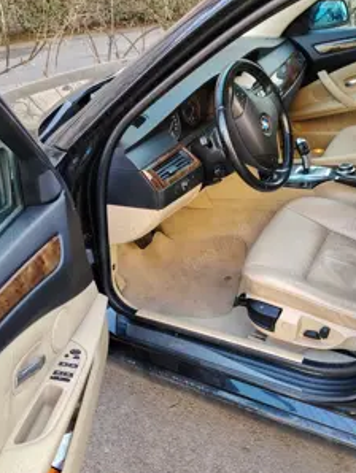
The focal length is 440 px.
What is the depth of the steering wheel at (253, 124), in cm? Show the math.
Edges: (234, 61), (276, 190)
Actual span ≈ 39.7 cm
Span in pixels = √((276 − 234)² + (190 − 61)²) = 136 px
Distance = focal length × actual span ÷ span in pixels = 440 × 39.7 ÷ 136 = 128.4 cm
